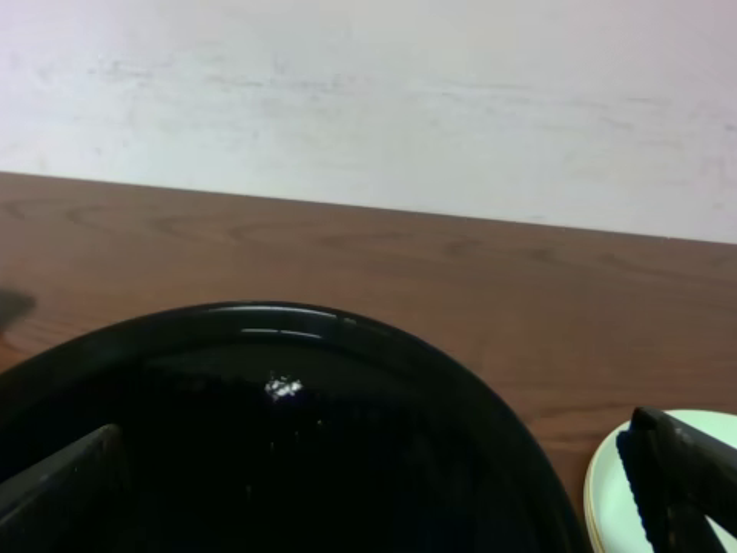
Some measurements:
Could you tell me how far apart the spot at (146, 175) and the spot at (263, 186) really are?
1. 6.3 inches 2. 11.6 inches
1. 6.3 inches
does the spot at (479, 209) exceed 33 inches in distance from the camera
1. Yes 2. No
2. No
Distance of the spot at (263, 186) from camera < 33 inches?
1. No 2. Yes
2. Yes
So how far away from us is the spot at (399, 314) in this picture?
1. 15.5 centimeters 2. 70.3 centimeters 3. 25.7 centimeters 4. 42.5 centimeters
4. 42.5 centimeters
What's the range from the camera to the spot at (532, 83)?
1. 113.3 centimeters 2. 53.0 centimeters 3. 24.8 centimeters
2. 53.0 centimeters
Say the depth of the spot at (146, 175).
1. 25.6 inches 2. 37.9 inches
1. 25.6 inches
